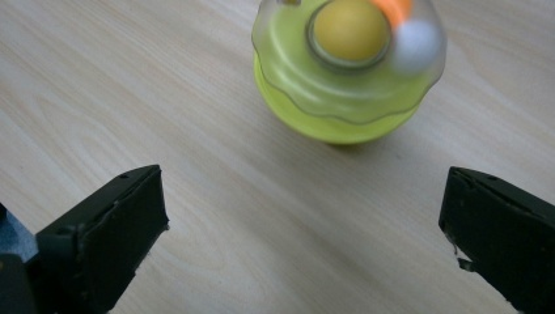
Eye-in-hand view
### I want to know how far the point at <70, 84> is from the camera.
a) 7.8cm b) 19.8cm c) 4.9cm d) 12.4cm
b) 19.8cm

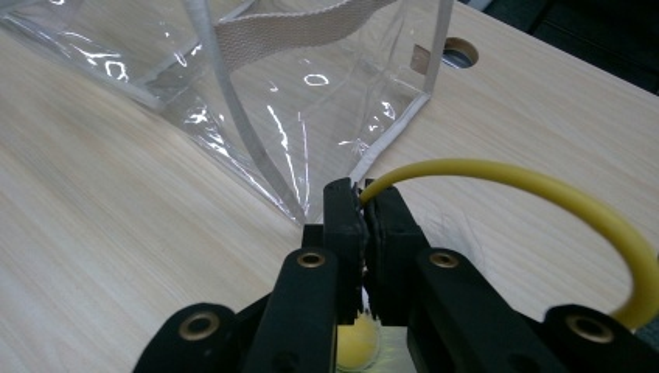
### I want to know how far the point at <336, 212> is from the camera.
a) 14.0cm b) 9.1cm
b) 9.1cm

